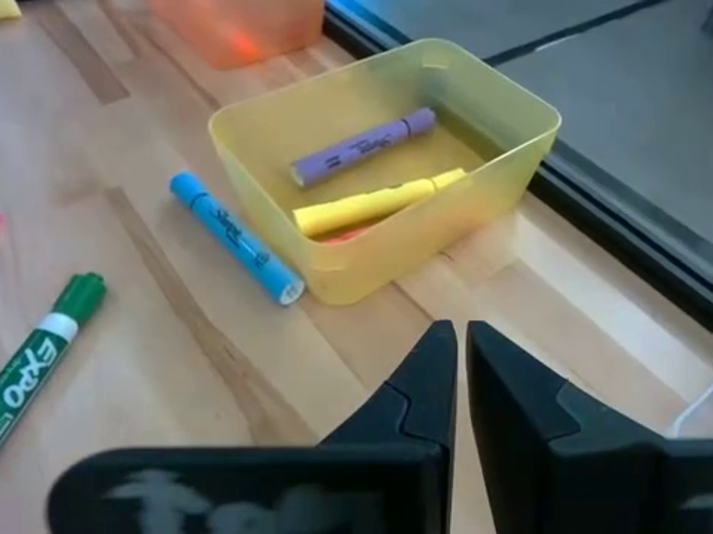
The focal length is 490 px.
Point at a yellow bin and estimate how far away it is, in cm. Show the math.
Position in the image: (490, 138)
Edge pixels: (346, 67), (447, 243)
Size in the image = sqrt((447 - 346)^2 + (243 - 67)^2) = 203 px
Physical size: about 13.5 cm
Distance from the camera = focal length * physical size / size in the image = 490 * 13.5 / 203 = 32.6 cm
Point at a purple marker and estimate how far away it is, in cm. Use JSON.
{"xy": [318, 165], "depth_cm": 32.7}
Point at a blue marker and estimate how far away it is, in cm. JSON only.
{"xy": [280, 281], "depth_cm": 26.7}
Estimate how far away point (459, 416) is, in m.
0.24
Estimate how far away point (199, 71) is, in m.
0.41
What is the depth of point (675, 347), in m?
0.28
